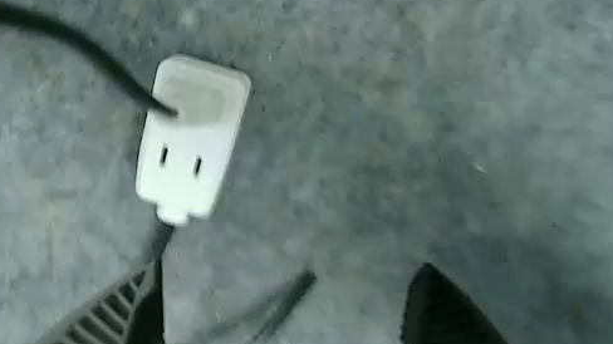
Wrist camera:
Prompt: is the white two-socket outlet block at (185, 150) over 2 inches wide
Reply YES or NO.
Response: NO

